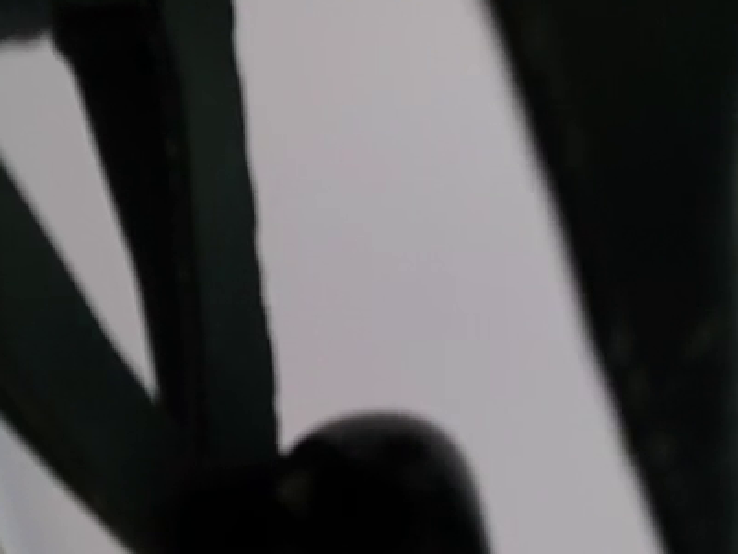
What's the z-distance of pixel x=21, y=501 from the camera?
630 millimetres

Kindly provide the distance between pixel x=674, y=536 and pixel x=21, y=501.
646 millimetres

Which one's further back, pixel x=275, y=324 or pixel x=197, y=380?
pixel x=275, y=324

need distance pixel x=153, y=8 to pixel x=275, y=324
541 millimetres

What's the 3D distance pixel x=230, y=427 to pixel x=288, y=317?
538 millimetres

Is it more than 280 millimetres from the camera to pixel x=288, y=317? Answer yes or no.
yes

Give me the range from the camera to pixel x=230, y=427.
97 millimetres

What's the depth of pixel x=674, y=536 in this frame?
59 millimetres

